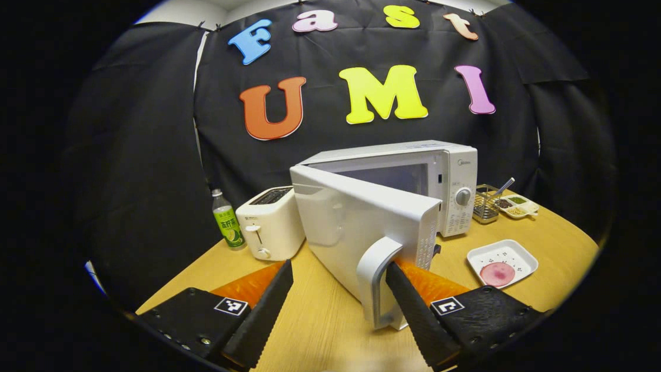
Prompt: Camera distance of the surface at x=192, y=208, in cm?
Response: Roughly 67.5 cm

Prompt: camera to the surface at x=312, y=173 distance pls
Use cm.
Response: Roughly 28.8 cm

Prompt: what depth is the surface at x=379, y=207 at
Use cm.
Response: Roughly 14.4 cm

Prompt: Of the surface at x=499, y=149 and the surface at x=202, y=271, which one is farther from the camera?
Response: The surface at x=499, y=149

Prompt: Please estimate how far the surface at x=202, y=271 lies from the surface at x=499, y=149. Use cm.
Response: Roughly 123.1 cm

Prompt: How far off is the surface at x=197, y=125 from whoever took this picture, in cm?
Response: Roughly 69.1 cm

